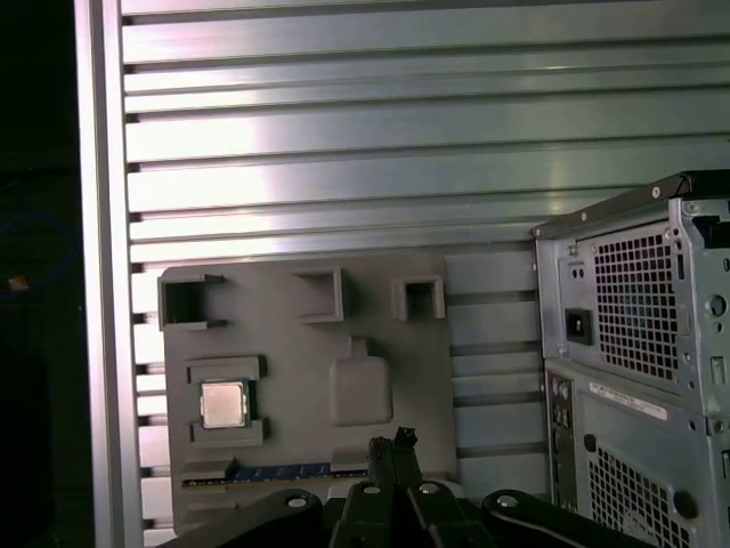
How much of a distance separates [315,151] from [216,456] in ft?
0.818

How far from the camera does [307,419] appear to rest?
348 millimetres

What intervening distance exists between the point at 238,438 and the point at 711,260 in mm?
307

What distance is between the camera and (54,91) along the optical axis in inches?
48.39

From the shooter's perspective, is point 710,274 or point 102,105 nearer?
point 710,274

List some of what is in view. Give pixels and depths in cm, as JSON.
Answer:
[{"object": "grey plastic fixture", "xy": [308, 341], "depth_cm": 34.9}, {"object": "cpu", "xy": [224, 403], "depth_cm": 33.4}, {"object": "slatted desk", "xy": [343, 172], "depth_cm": 36.1}]

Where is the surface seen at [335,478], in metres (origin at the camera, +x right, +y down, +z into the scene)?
(-0.020, 0.143, 0.323)

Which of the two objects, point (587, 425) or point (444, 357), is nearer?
point (587, 425)

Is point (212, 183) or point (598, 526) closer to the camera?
point (598, 526)

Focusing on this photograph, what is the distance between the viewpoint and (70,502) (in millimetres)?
1192

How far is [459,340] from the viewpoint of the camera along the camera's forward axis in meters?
0.357

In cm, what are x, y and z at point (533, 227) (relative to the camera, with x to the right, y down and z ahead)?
(13.3, -4.1, 35.3)

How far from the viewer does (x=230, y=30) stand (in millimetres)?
363

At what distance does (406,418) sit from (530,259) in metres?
0.158

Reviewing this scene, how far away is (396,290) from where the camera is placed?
1.077 ft

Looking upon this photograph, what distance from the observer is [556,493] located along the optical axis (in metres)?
0.338

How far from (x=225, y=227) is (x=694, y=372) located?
313 millimetres

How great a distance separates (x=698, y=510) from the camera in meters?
0.191
